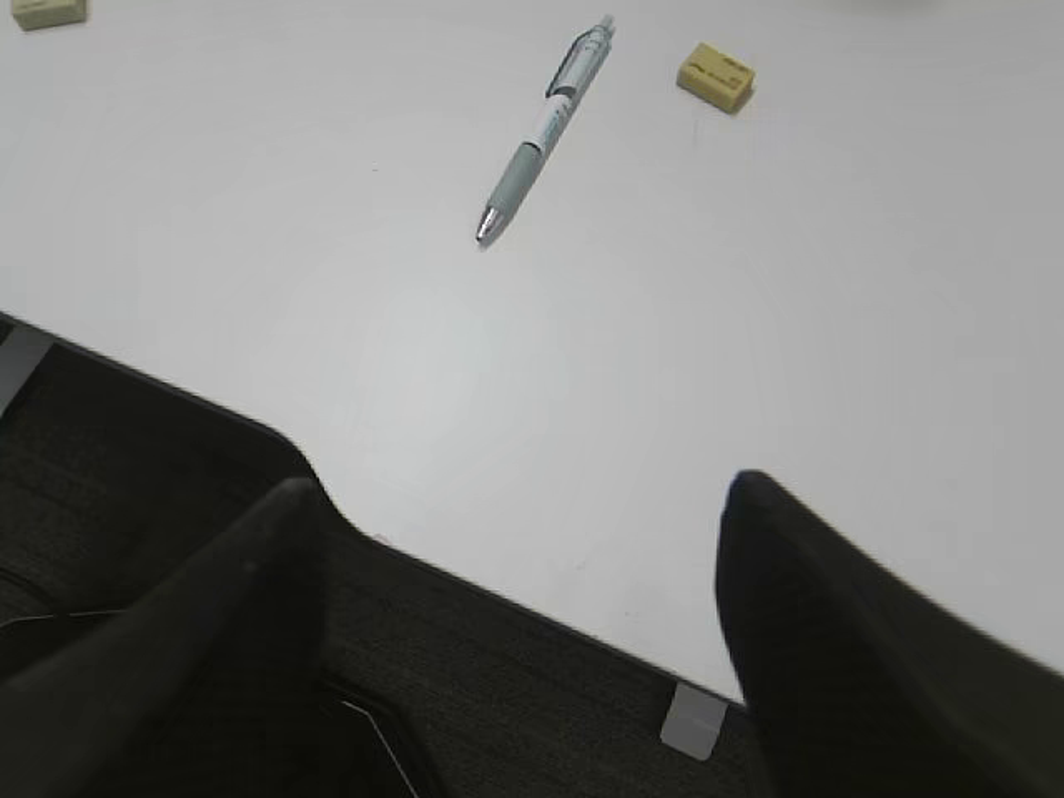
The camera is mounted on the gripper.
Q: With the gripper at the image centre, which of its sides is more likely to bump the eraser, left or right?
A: right
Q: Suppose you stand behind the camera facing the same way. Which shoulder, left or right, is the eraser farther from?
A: left
